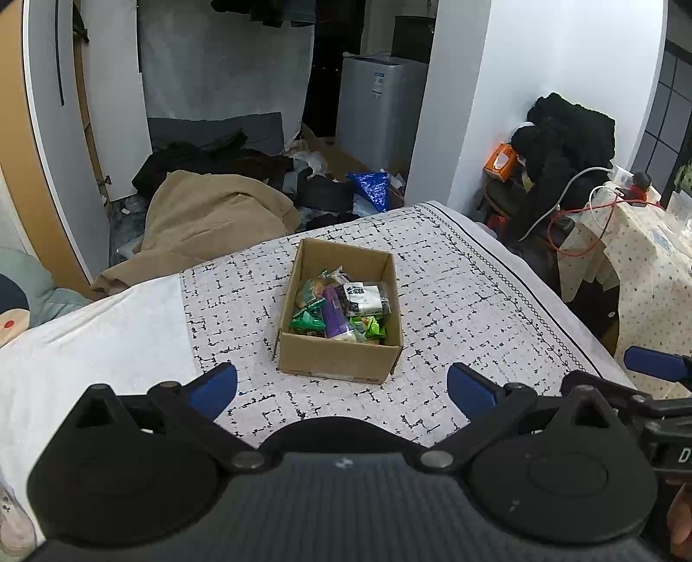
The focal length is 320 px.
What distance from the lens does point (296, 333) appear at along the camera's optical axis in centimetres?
48.0

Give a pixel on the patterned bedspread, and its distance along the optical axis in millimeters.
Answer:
(454, 311), 567 millimeters

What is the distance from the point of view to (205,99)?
1543 mm

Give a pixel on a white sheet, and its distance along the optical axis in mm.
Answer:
(100, 328), 459 mm

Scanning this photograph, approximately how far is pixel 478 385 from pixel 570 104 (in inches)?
54.96

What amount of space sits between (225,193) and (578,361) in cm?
101.6

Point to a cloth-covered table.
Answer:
(639, 255)

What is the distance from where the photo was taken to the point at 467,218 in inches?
31.24

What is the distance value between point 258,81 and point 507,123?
1455 mm

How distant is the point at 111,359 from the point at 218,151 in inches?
57.55

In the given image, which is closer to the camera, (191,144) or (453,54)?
(453,54)

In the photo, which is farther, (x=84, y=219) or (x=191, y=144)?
(x=191, y=144)

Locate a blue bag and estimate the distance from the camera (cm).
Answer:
[371,185], 139.6 cm

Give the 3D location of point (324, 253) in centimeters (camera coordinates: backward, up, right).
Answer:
(-54.1, 5.7, -3.1)

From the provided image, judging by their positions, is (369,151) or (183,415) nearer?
(183,415)

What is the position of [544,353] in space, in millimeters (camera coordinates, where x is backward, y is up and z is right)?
(-514, -125, 384)

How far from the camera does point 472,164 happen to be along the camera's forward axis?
1.092 meters

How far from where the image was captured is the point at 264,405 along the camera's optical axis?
0.410 metres

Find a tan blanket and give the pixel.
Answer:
(216, 215)

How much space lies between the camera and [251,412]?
399 millimetres

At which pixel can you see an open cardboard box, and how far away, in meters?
[335, 359], 0.406 meters

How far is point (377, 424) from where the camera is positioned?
407mm

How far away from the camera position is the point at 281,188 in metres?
1.519
